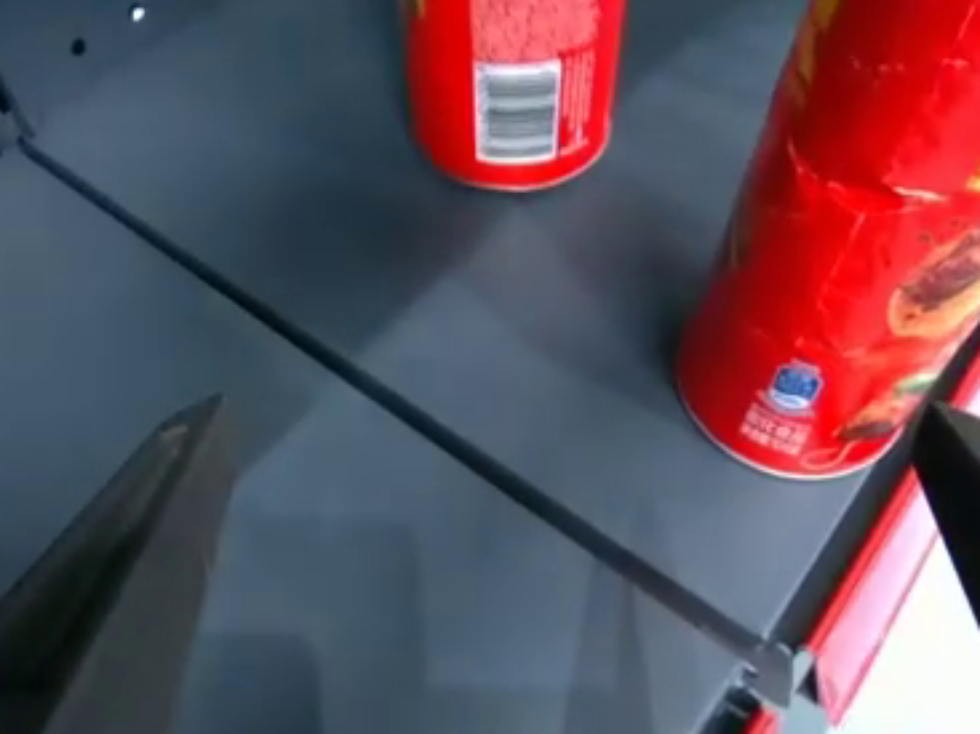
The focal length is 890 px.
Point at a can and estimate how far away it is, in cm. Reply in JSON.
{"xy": [508, 30], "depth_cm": 23.5}
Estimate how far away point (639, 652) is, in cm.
21.4
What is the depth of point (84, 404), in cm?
24.4
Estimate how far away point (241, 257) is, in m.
0.272
